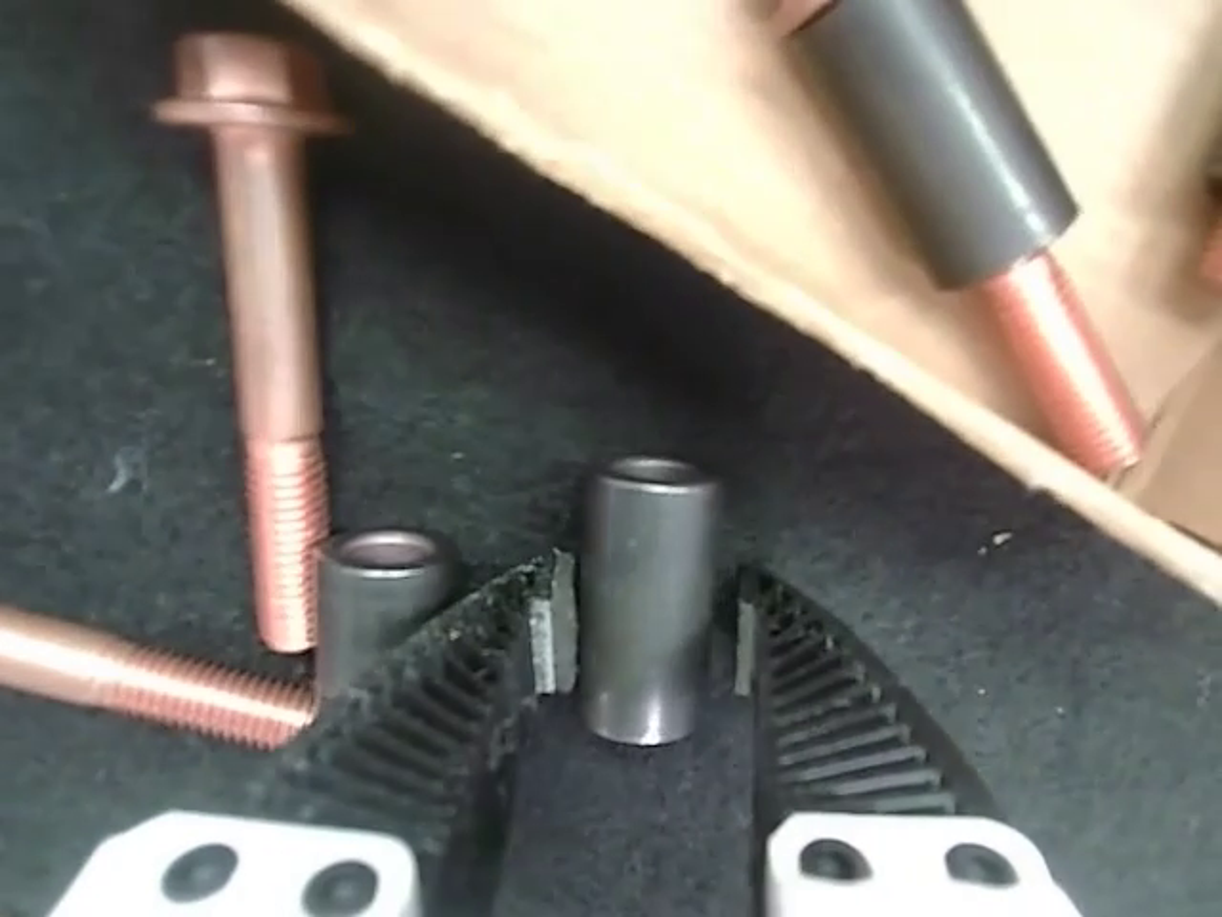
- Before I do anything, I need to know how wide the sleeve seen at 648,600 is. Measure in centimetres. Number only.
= 1.8
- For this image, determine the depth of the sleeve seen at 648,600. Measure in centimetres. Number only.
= 11.4
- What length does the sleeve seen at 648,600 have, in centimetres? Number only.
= 3.8
